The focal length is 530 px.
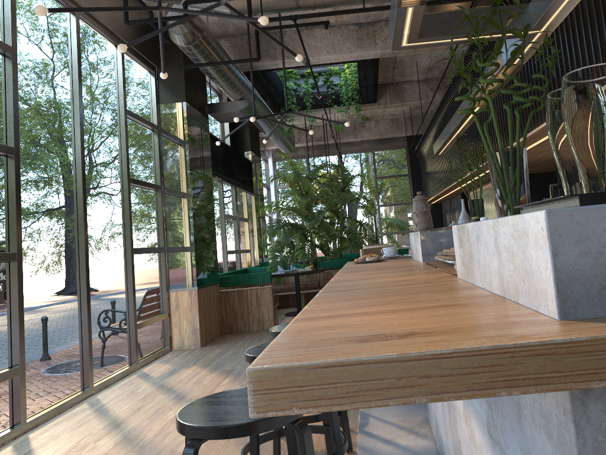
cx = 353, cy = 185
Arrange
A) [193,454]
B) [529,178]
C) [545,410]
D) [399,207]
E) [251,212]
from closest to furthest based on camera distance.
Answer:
[545,410] → [193,454] → [529,178] → [251,212] → [399,207]

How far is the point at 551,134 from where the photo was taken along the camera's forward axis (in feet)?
3.00

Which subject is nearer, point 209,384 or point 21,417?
point 21,417

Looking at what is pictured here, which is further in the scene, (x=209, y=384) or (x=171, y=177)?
(x=171, y=177)

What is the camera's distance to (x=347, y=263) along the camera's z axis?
3269 millimetres

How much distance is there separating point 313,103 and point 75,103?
6.09 metres

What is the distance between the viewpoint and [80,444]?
3548 millimetres

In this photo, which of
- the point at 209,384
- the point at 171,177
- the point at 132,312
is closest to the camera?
the point at 209,384

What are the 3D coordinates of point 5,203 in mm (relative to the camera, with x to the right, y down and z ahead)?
(-2660, 138, 4022)

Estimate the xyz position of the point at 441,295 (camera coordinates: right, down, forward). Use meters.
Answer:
(0.19, 0.23, 1.12)

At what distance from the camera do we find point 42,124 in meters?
4.59

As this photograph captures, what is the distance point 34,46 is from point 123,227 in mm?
2167

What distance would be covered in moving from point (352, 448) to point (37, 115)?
12.3ft

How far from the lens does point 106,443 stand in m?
3.51

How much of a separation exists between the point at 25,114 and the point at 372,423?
12.1 feet

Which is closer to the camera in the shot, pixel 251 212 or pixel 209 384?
pixel 209 384

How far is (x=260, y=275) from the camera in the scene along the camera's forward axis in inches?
312

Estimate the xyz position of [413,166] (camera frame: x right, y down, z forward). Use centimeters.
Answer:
(174, -53, 1504)

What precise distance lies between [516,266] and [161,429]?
142 inches

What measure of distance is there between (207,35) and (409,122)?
911 centimetres

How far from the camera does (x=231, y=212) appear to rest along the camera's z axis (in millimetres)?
10765

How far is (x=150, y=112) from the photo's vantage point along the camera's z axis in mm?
7023

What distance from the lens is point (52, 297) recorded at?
4.49 m
